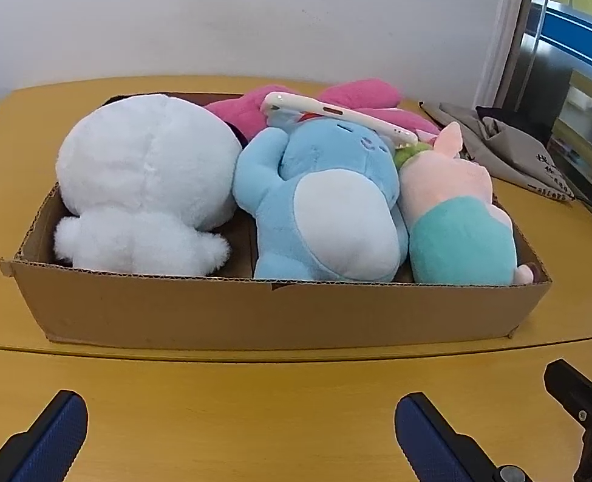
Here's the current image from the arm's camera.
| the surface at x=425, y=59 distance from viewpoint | 91.7 cm |
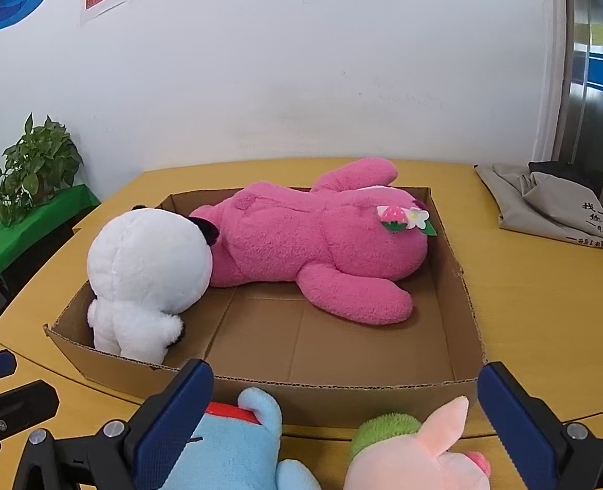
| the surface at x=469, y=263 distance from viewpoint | 44.0 cm |
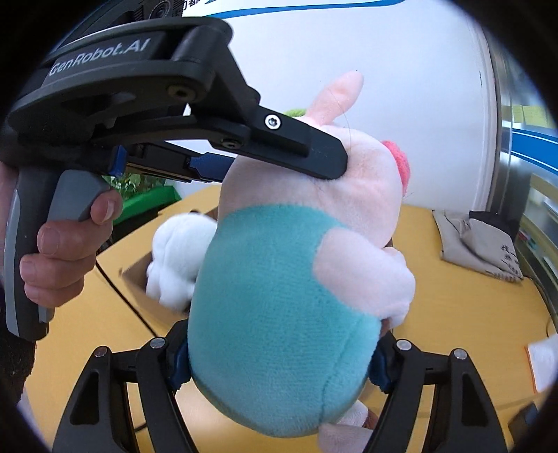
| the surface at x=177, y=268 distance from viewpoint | 31.1 cm |
